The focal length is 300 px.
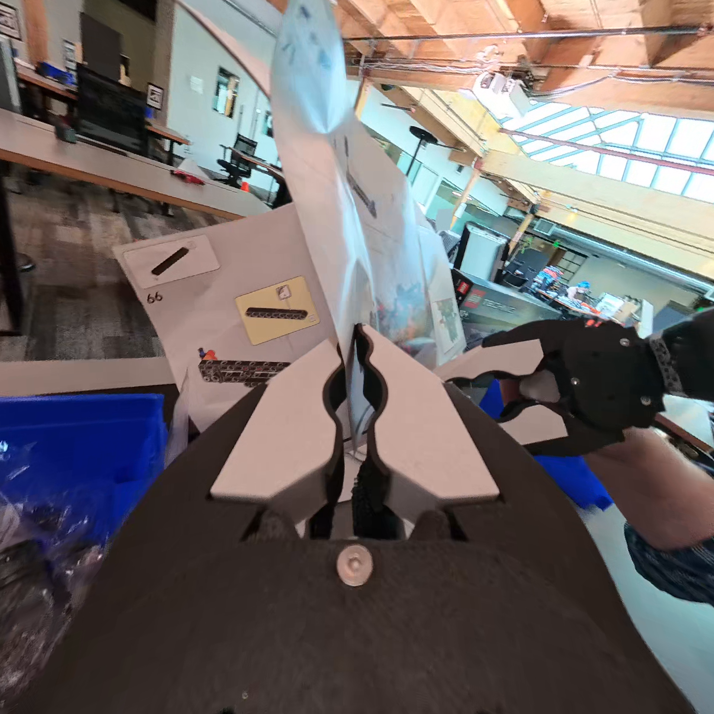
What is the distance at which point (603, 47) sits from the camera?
335.0 cm

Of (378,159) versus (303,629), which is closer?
(303,629)

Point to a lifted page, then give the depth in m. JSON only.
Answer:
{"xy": [340, 185], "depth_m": 0.123}

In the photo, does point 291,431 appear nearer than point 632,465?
Yes

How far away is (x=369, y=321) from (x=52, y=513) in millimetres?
266

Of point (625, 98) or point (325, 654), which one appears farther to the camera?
point (625, 98)

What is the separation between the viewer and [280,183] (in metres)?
3.969

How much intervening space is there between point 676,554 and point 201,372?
0.433 m

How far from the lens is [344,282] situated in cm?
12.1

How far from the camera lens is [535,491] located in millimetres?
64

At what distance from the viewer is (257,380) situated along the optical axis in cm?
22.3

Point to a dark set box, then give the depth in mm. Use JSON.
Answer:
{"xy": [498, 305], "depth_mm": 645}

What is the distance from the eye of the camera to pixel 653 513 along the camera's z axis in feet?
0.893

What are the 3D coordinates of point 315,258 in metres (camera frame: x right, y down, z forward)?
(-0.016, -0.039, 0.118)

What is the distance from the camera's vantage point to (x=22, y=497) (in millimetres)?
206

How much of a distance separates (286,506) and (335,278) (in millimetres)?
84

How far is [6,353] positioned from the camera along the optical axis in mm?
1201

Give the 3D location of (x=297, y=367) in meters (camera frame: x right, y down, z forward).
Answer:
(-0.020, 0.004, 0.102)

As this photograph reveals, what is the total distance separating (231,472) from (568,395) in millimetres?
230

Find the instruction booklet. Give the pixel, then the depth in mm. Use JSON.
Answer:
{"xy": [239, 293], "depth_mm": 220}
